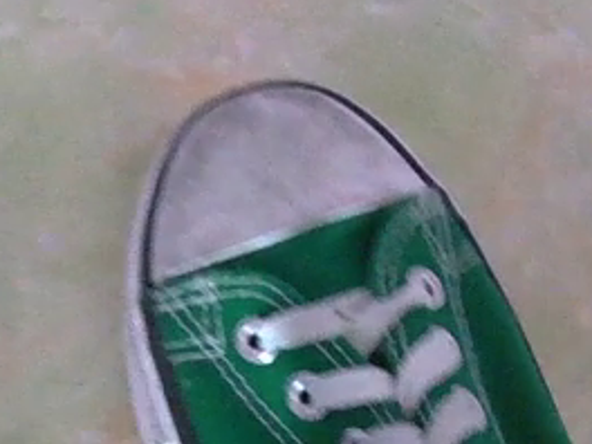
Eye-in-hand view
Which is farther out, point (124, 142) or the white toe cap located at (274, 162)? Point (124, 142) is further away.
Which is farther out, point (128, 77) or point (250, 267)? Point (128, 77) is further away.
Which is farther out, point (319, 16) or point (548, 355)? Point (319, 16) is further away.
How far from the camera would you say point (541, 276) is? It's roughly 0.247 metres from the lens.
distance from camera to point (140, 81)? Somewhere near 0.281 metres.
